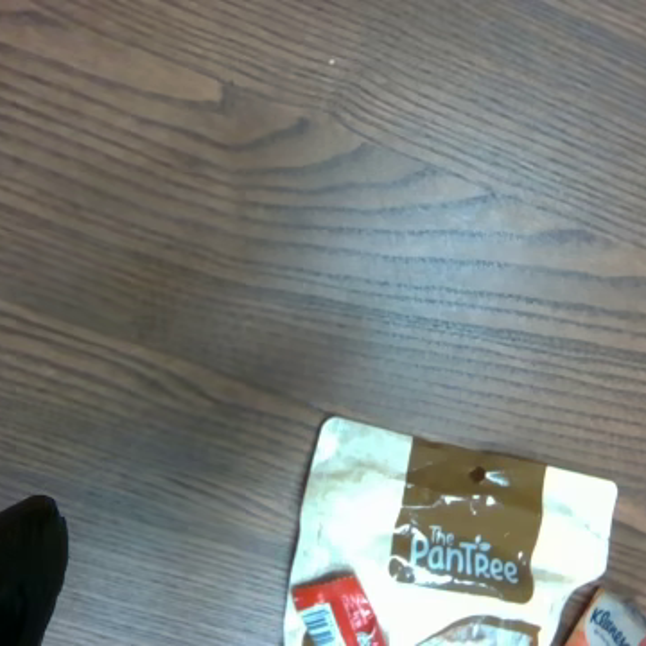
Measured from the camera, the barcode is 26.4cm away.
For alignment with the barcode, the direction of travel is left.
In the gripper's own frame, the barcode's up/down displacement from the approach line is 16.5cm down.
